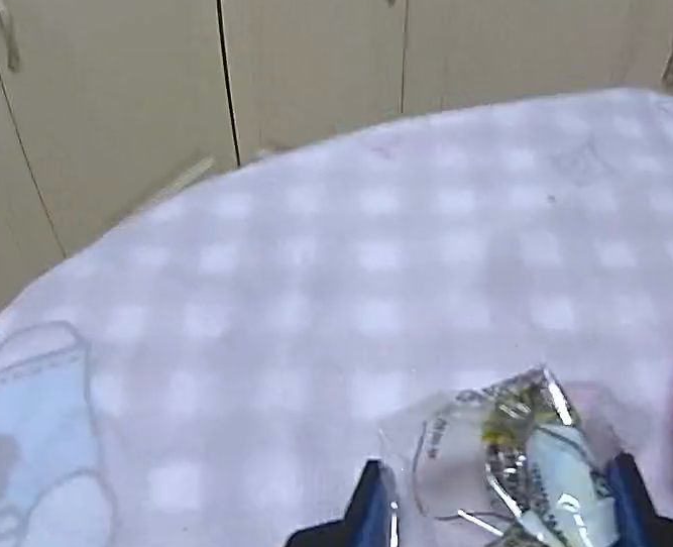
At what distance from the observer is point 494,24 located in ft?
2.46

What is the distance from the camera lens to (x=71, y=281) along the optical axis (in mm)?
186

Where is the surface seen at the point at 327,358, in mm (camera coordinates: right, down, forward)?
(-3, 21, 156)

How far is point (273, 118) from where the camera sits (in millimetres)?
1143

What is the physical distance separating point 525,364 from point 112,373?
0.358 ft

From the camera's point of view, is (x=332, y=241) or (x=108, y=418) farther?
(x=332, y=241)

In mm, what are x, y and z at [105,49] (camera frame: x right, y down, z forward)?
(-386, -352, 905)

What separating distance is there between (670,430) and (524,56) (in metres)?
0.72

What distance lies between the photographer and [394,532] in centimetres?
11.1

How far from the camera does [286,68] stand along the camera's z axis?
1.04 m

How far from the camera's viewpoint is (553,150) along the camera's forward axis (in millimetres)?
215

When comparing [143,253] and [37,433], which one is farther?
[143,253]

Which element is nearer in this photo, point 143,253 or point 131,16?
point 143,253

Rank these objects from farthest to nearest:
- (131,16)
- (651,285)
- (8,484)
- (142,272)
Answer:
1. (131,16)
2. (142,272)
3. (651,285)
4. (8,484)

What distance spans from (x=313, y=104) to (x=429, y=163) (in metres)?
0.88

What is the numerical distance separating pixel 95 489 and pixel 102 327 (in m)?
0.05

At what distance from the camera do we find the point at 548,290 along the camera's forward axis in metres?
0.17

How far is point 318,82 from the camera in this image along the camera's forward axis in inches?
39.94

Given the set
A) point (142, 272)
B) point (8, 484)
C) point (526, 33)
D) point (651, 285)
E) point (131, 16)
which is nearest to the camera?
point (8, 484)

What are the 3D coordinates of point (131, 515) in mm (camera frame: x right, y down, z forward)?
(-50, 53, 130)

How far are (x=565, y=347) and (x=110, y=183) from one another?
1006mm

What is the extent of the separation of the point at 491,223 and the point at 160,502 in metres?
0.12

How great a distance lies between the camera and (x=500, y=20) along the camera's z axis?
741 millimetres
